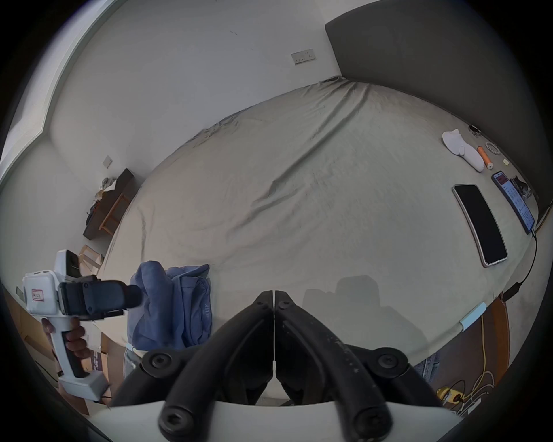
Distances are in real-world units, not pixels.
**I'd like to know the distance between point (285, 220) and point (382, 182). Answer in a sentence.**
The real-world distance between point (285, 220) and point (382, 182) is approximately 19.1 cm.

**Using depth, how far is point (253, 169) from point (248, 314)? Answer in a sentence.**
The distance separating point (253, 169) and point (248, 314) is roughly 40.6 cm.

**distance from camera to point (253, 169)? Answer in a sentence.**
Point (253, 169) appears at a camera distance of 42.9 cm.

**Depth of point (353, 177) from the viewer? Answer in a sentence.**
The camera sees point (353, 177) at a depth of 28.1 cm.

